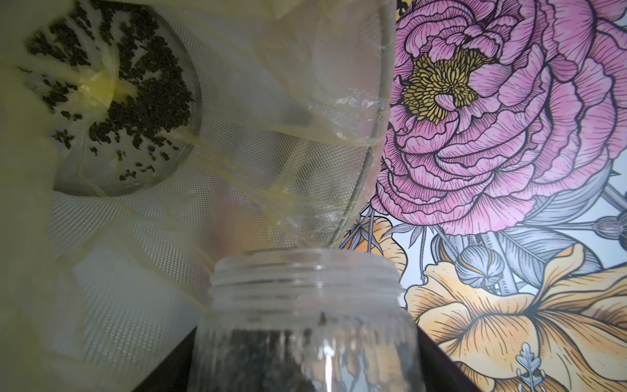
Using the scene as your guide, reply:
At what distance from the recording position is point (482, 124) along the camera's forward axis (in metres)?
0.277

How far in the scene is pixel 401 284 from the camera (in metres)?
0.325

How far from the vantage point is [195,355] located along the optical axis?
0.067 meters

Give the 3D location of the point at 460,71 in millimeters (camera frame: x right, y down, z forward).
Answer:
(199, -162, 285)

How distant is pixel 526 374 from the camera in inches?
10.48

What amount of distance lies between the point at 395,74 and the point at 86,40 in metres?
0.367

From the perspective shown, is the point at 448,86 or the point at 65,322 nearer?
the point at 65,322

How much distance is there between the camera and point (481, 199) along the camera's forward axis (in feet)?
0.920

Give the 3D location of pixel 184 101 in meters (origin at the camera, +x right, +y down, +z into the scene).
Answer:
(-0.179, -0.140, 0.317)

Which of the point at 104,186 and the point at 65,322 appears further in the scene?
the point at 104,186

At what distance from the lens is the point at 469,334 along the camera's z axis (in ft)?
0.957

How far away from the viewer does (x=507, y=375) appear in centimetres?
27.5

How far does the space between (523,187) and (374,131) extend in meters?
0.211

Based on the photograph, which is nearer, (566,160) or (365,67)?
(365,67)

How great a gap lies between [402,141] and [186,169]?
1.060ft

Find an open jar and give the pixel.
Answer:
[305, 305]

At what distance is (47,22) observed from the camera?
0.199 metres

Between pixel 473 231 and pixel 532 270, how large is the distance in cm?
7.0
